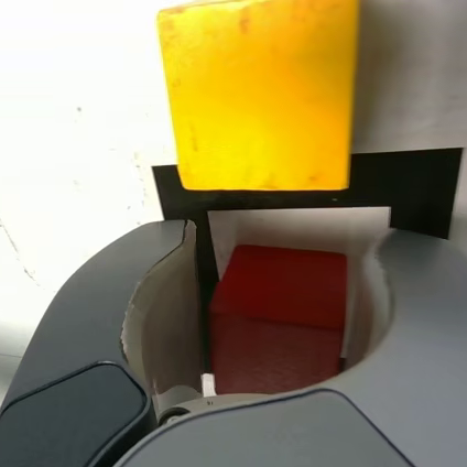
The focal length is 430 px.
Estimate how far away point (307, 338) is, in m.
0.12
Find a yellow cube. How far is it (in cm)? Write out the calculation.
Pixel: (258, 71)
Edge pixels: (169, 95), (351, 95)
Apparent size = 351 - 169 = 182 px
Actual size ≈ 3.9 cm
Depth = focal length · actual size / apparent size = 430 · 3.9 / 182 = 9.2 cm
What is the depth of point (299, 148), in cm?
9.6
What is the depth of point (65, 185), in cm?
17.0
